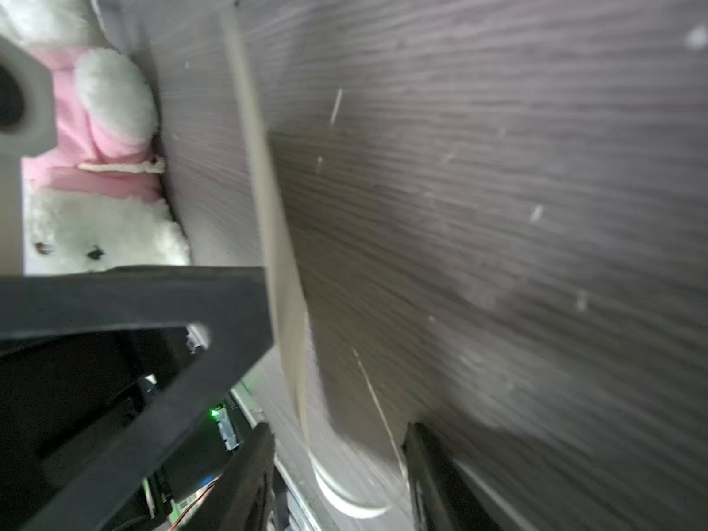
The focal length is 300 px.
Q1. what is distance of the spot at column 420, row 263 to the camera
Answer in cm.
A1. approx. 7.4cm

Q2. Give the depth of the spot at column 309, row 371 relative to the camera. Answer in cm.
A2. approx. 13.9cm

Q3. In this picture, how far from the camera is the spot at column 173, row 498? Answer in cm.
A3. approx. 24.7cm

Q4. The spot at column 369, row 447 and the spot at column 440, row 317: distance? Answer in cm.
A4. approx. 6.9cm

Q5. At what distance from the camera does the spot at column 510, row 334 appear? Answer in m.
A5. approx. 0.061m

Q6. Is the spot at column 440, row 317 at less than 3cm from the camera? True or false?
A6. false

